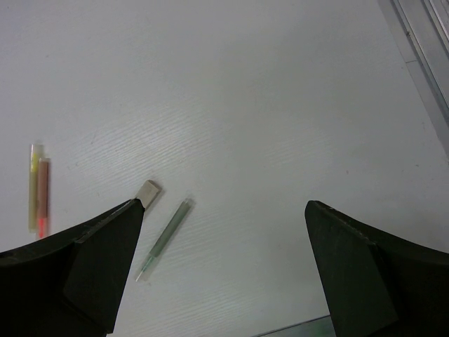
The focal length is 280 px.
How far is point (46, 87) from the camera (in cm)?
37.5
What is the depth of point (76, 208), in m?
0.359
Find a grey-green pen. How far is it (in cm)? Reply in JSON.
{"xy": [163, 239], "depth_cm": 33.1}
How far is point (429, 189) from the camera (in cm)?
29.2
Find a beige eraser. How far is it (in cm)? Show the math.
Location: (148, 192)
Edge pixels: (140, 188), (155, 200)
Size in the image = sqrt((155 - 140)^2 + (200 - 188)^2) = 19 px
Actual size: about 2.3 cm
Distance = focal length * actual size / size in the image = 280 * 2.3 / 19 = 33.9 cm
